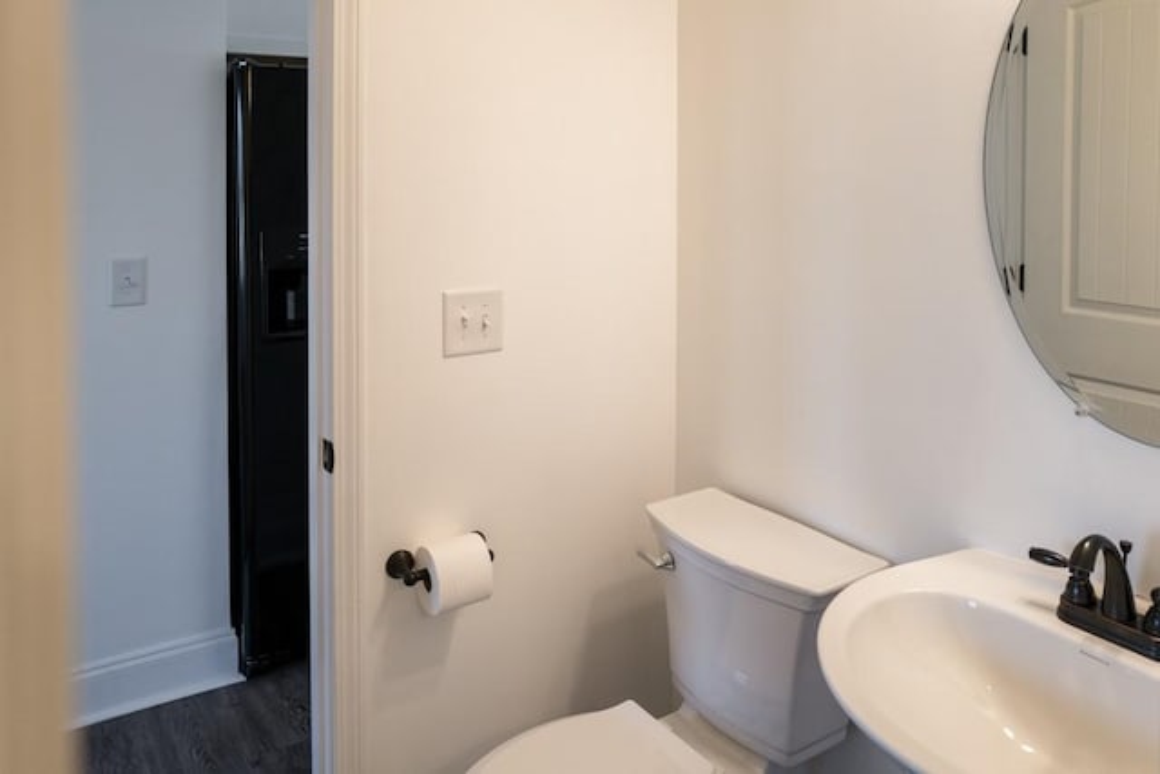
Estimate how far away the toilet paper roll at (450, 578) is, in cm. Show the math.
Endpoints: (419, 594), (493, 572)
Real size ≈ 13.5 cm
Size in the image = √((493 - 419)² + (594 - 572)²) = 77 px
Focal length ≈ 920 px
Distance from the camera = focal length · real size / size in the image = 920 · 13.5 / 77 = 161.3 cm
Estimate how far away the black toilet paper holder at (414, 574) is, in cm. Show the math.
Endpoints: (388, 576), (493, 550)
Real size ≈ 18.8 cm
Size in the image = √((493 - 388)² + (576 - 550)²) = 108 px
Distance from the camera = focal length · real size / size in the image = 920 · 18.8 / 108 = 160.1 cm
